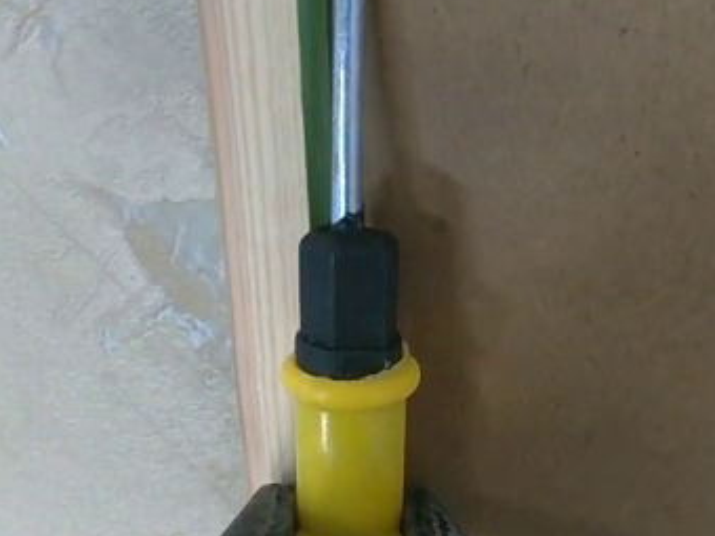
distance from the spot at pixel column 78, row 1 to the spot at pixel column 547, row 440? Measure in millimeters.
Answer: 102 mm
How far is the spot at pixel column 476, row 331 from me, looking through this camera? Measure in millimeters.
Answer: 131 mm
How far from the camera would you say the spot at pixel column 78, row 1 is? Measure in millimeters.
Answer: 152 mm
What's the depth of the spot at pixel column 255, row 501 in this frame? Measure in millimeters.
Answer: 128 mm
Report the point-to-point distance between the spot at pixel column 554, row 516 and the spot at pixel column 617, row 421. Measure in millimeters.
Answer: 21 mm
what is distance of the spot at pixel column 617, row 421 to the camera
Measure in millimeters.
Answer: 126 mm
